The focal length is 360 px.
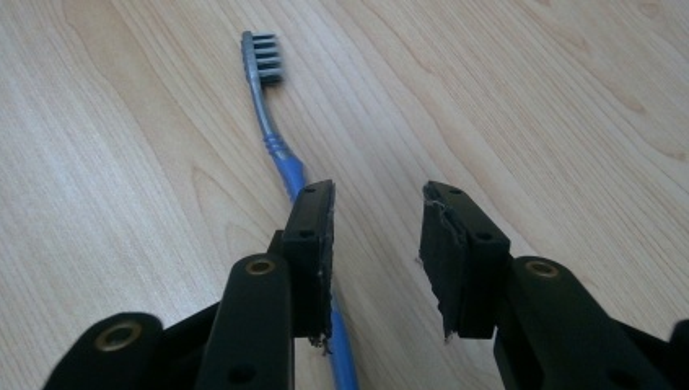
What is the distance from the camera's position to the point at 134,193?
0.155 m

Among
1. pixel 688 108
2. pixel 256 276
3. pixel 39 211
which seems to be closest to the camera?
pixel 256 276

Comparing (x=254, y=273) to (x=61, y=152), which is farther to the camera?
(x=61, y=152)

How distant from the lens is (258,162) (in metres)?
0.166

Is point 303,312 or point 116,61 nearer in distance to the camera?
point 303,312

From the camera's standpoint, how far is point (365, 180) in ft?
0.562

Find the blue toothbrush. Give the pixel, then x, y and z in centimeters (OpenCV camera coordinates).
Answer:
[279,150], at (-2.9, -2.0, 15.9)

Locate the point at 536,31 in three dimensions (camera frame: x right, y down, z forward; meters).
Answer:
(0.113, -0.096, 0.207)

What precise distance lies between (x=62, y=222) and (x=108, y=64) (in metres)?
0.077

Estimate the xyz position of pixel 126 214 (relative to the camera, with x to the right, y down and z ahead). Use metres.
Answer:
(-0.095, 0.009, 0.153)

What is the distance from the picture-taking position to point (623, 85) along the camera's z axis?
20.6 centimetres

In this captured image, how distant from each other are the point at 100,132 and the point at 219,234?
72 millimetres

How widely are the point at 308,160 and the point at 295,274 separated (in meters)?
0.100

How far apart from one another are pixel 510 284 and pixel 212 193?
0.429 ft

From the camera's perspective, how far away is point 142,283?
147 millimetres

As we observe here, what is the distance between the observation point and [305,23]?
18.8cm

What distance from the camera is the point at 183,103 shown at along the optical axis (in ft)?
0.552

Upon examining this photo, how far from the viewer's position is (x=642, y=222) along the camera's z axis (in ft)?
0.611
